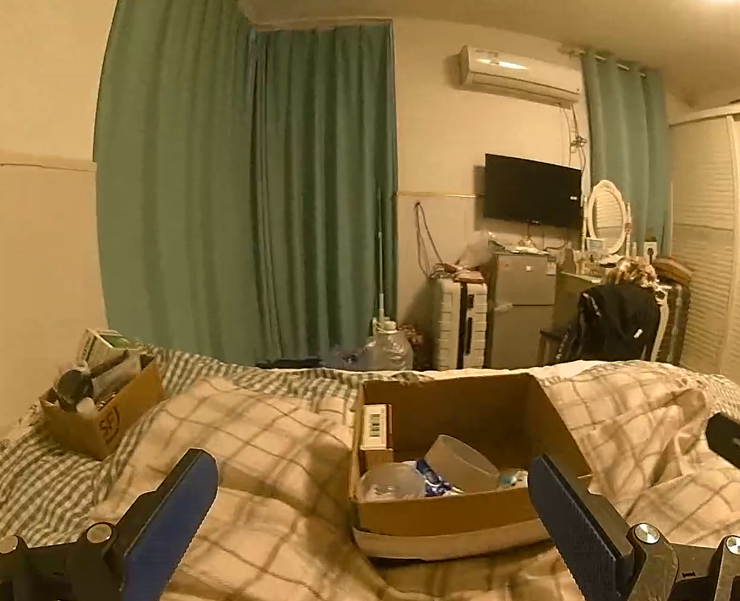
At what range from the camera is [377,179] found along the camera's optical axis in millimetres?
2376

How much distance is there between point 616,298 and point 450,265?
1.115 metres

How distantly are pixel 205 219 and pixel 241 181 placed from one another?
62.6cm

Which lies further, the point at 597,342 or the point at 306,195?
the point at 306,195

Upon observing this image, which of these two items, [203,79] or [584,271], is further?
[584,271]

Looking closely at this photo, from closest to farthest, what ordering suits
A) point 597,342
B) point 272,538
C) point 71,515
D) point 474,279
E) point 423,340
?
point 272,538
point 71,515
point 597,342
point 474,279
point 423,340

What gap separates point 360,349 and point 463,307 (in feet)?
2.633

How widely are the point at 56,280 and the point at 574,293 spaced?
245.9 cm

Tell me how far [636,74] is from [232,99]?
296.7 cm

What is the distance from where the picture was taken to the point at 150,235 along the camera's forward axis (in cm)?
113.1

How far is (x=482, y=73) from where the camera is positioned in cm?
204.9

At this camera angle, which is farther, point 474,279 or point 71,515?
point 474,279

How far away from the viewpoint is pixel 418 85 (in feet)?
7.329

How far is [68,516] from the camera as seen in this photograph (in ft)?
0.995

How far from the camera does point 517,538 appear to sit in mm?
277

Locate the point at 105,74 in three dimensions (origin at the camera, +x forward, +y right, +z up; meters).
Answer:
(0.735, -0.744, 0.680)

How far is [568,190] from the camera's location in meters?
2.268

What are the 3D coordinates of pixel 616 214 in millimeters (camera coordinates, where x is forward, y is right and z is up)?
(2254, 1760, 677)

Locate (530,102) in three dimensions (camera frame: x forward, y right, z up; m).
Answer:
(2.221, 1.102, 1.424)

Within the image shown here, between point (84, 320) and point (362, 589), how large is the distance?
844 mm

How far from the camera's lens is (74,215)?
668 millimetres

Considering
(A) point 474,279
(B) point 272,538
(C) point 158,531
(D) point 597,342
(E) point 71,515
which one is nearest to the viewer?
(C) point 158,531

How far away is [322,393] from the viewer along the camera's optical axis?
571mm
